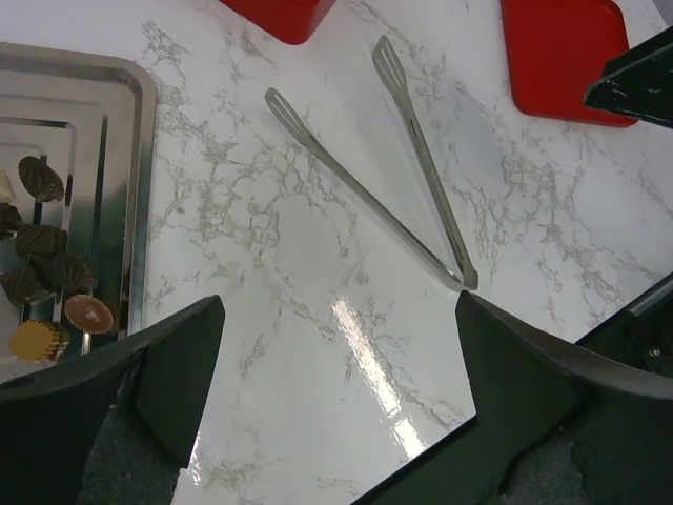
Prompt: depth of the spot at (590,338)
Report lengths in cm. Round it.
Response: 45 cm.

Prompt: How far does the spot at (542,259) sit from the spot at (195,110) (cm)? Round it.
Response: 39 cm.

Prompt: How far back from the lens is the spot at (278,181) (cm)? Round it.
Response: 39 cm.

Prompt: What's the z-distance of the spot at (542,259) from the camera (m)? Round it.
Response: 0.45 m.

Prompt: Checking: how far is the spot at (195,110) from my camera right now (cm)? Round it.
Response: 39 cm.

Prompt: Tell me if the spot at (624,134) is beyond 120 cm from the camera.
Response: No.

